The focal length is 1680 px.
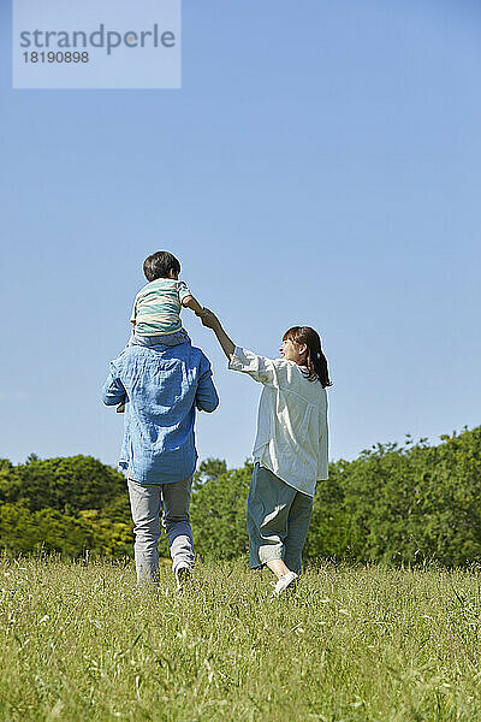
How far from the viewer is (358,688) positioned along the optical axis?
21.6 ft

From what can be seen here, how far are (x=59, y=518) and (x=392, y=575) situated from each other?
32.3 feet

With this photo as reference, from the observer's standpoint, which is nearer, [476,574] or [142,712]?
[142,712]

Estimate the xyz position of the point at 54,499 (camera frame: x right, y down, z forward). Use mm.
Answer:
(-2794, 2088, 25312)

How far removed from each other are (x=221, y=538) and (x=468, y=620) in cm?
1124

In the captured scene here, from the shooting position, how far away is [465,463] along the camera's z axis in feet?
68.0

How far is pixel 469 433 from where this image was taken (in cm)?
2236

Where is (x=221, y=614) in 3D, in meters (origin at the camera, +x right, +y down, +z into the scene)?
(-0.09, 1.27, 8.45)

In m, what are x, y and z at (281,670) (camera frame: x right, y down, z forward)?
(0.16, 1.19, 6.48)

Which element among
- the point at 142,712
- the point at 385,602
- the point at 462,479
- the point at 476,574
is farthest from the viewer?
the point at 462,479

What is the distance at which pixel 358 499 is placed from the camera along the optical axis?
67.2ft

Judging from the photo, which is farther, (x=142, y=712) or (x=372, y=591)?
(x=372, y=591)

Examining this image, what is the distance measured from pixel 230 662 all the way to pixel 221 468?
15733 mm

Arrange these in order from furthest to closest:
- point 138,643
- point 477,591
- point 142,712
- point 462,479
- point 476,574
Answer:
point 462,479 → point 476,574 → point 477,591 → point 138,643 → point 142,712

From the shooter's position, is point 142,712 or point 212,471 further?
point 212,471

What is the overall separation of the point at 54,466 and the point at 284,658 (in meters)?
19.8

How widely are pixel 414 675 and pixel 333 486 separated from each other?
14686 millimetres

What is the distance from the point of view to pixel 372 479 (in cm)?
2072

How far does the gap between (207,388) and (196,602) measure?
2.66 metres

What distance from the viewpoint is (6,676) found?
609cm

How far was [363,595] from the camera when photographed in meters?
10.6

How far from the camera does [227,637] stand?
757 cm

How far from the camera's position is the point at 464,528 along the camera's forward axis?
20.0 m
